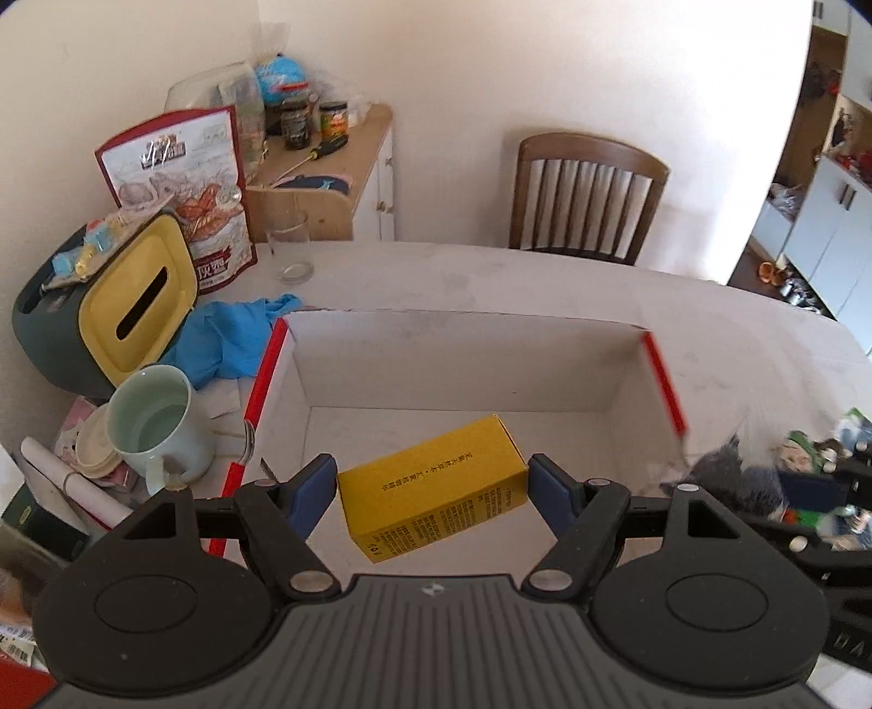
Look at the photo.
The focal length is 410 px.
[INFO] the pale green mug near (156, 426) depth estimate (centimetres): 30
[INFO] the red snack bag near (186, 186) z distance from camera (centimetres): 37
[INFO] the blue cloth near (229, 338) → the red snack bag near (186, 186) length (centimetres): 19
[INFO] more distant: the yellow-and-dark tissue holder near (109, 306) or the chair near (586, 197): chair
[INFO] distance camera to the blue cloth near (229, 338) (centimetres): 36
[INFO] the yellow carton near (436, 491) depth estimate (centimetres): 13
